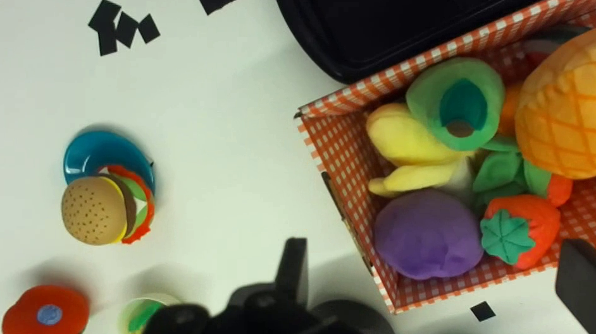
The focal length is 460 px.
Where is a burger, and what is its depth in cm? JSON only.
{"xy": [106, 205], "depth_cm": 41.5}
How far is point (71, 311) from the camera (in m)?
0.50
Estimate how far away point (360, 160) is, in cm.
39.0
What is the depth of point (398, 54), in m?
0.39
